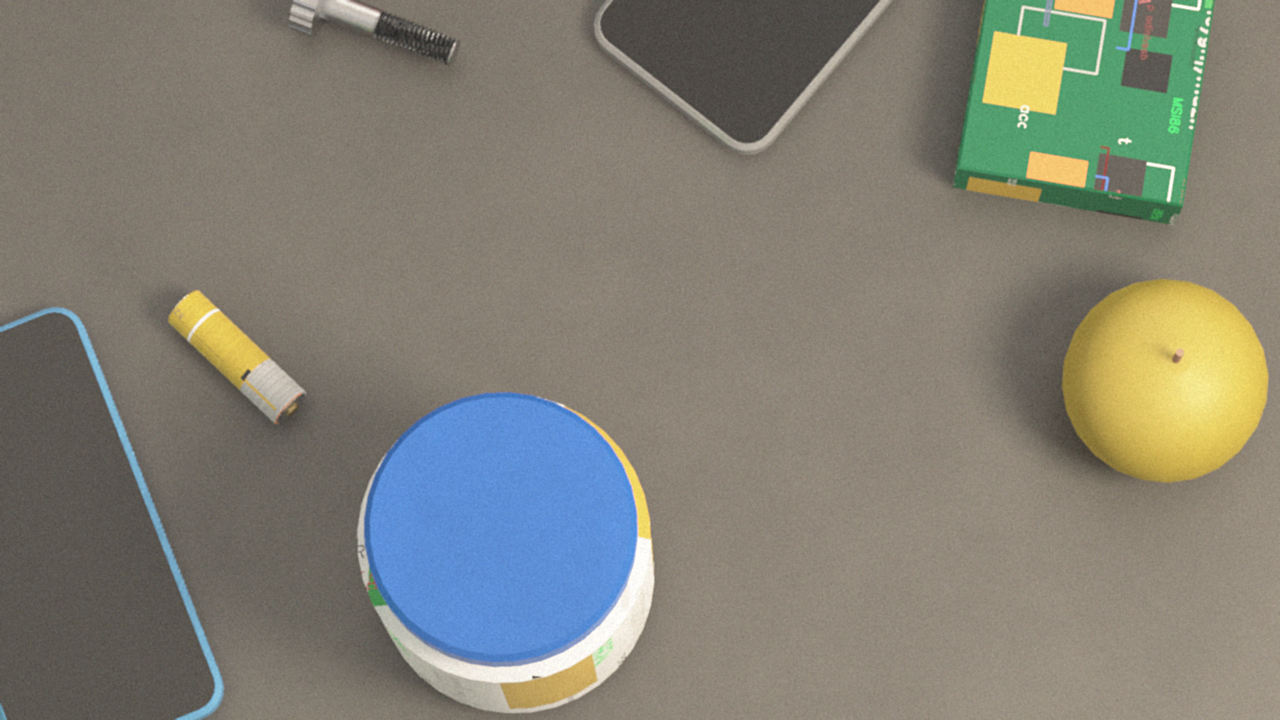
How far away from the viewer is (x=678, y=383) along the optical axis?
1224 millimetres

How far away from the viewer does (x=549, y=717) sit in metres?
1.200

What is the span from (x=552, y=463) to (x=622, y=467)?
21 millimetres

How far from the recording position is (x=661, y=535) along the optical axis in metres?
1.213

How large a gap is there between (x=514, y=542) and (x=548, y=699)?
0.080 metres

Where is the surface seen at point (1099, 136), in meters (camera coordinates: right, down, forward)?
(0.149, -0.072, 1.214)

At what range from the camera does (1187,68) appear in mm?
1219

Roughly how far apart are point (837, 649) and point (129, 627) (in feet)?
0.745

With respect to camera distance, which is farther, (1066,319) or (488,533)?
(1066,319)

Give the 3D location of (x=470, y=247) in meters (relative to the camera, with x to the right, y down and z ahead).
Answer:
(-0.056, -0.037, 1.236)

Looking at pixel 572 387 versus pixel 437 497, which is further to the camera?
pixel 572 387

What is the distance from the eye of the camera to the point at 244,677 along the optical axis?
3.954 feet

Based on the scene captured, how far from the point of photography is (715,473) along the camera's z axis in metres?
1.217

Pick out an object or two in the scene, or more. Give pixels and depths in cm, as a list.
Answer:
- jar (508,551): 111.5 cm

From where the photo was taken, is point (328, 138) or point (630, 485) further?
point (328, 138)

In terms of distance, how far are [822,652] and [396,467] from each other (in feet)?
0.548

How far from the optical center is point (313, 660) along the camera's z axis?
1.206m

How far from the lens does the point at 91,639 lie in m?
1.201
